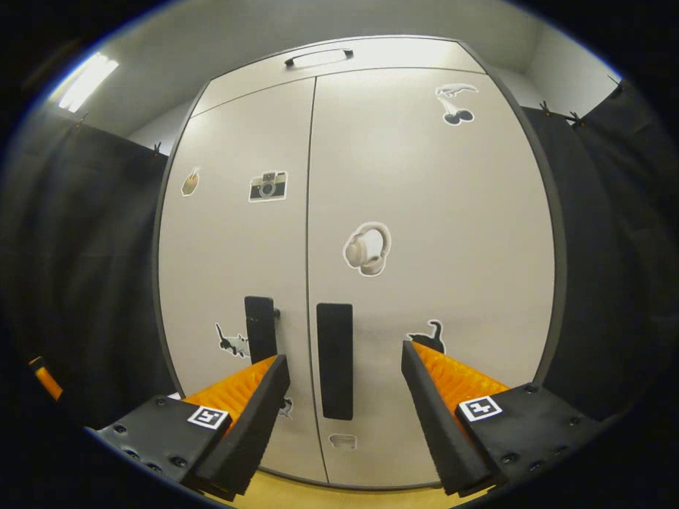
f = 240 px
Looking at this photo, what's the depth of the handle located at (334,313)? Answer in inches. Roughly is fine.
~8 inches
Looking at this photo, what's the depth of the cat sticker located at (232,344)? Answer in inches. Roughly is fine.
~9 inches
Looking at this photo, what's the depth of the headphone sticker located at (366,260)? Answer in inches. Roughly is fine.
~8 inches
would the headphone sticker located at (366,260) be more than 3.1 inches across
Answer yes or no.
No
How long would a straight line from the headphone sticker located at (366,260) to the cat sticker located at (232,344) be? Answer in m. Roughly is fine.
~0.19 meters
